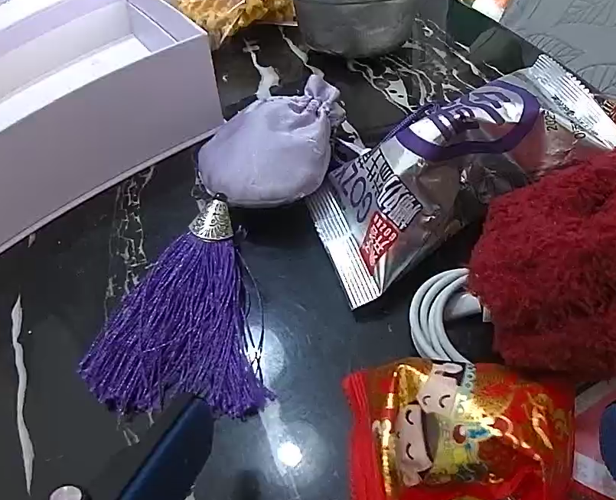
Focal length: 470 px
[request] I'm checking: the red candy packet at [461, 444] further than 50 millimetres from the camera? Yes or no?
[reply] Yes
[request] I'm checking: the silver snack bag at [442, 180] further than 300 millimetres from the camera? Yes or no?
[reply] No
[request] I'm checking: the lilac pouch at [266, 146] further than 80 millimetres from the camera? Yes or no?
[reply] Yes
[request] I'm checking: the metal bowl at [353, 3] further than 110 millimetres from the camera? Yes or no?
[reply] Yes
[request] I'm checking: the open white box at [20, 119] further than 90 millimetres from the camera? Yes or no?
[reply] Yes
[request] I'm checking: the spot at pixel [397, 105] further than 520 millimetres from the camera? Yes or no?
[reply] No
